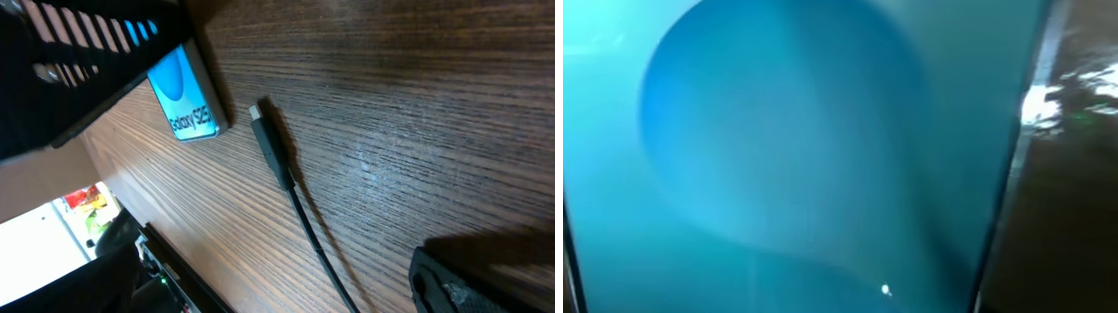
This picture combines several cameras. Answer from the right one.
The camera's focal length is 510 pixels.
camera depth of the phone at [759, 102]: 7.1cm
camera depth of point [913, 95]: 7.6cm
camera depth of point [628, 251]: 7.8cm
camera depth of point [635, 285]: 8.1cm
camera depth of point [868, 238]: 8.4cm
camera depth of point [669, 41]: 6.5cm
